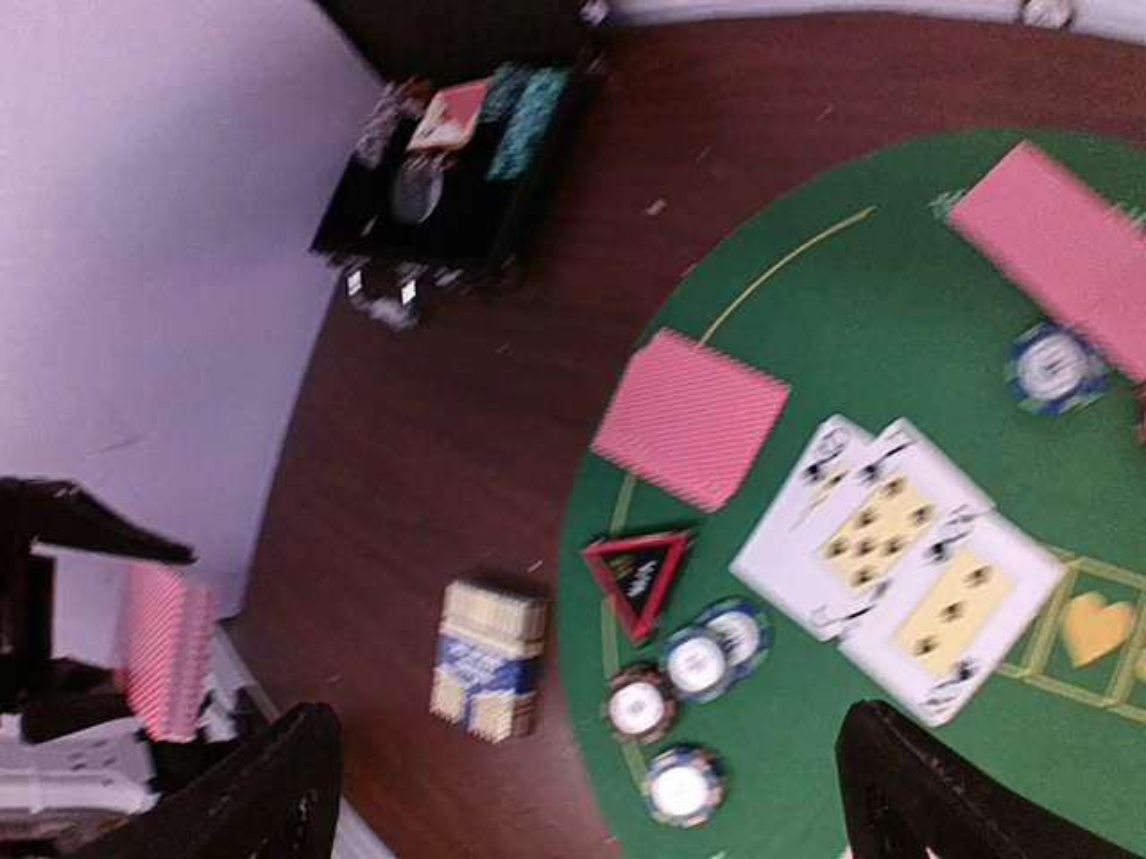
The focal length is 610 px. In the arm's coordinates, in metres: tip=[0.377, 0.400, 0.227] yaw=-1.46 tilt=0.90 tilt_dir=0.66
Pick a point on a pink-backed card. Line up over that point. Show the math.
Pink-backed card: at (690, 419)
Going straight down, the gripper lands at: (838, 651)
Offset right in the image: about -0.067 m
Offset up in the image: about 0.126 m
Image right, in the arm's axes = (cos(yaw), sin(yaw)) = (cos(-1.46), sin(-1.46)) = (0.111, -0.994)
Image up, in the arm's axes = (-sin(yaw), cos(yaw)) = (0.994, 0.111)
Move = offset right * image right + offset up * image up = -0.067 * (0.111, -0.994) + 0.126 * (0.994, 0.111) = (0.118, 0.081) m
New position = tip + move = (0.377, 0.400) + (0.118, 0.081) = (0.495, 0.481) m
Length of the move = sqrt(0.118^2 + 0.081^2) = 0.143 m
Lined up before moving (within 0.02 m)? 0.143 >= 0.02, so no
